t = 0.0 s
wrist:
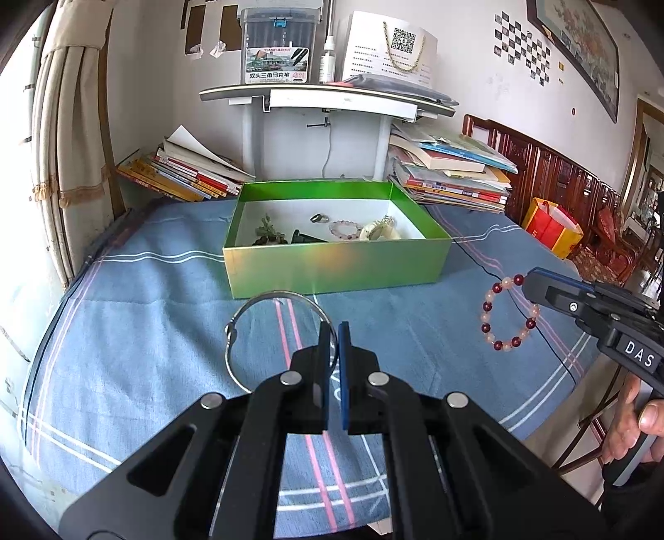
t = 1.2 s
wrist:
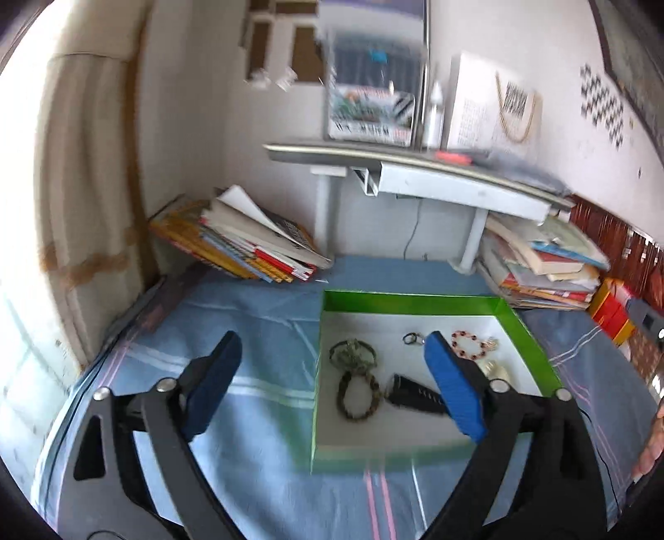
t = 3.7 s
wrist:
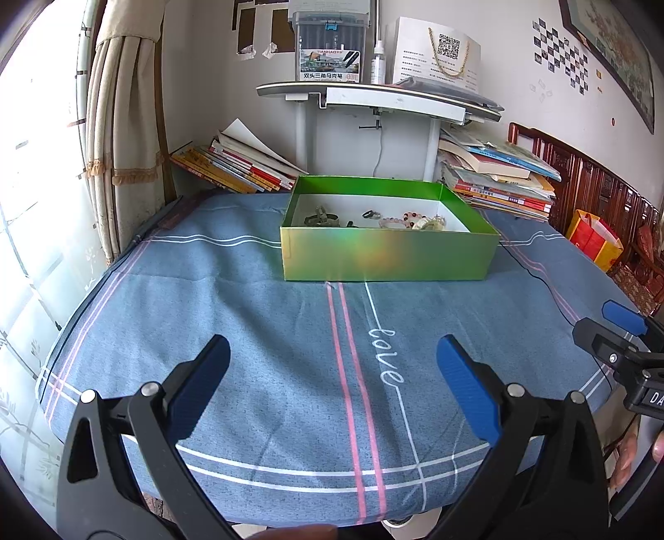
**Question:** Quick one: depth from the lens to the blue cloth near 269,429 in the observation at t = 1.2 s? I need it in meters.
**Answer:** 0.213m

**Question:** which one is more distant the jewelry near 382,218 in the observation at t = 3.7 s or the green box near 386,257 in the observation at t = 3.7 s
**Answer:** the jewelry

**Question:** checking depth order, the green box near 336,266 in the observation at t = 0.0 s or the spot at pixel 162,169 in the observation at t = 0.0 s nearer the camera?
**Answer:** the green box near 336,266 in the observation at t = 0.0 s

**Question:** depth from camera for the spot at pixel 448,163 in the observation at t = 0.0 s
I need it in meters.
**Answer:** 0.481m

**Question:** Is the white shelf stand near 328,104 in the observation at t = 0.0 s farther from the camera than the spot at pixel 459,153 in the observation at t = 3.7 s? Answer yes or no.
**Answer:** no

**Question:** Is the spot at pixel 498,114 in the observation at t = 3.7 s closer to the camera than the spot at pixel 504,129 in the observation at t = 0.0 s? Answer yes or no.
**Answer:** yes

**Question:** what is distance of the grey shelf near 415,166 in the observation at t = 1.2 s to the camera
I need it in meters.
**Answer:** 0.235m

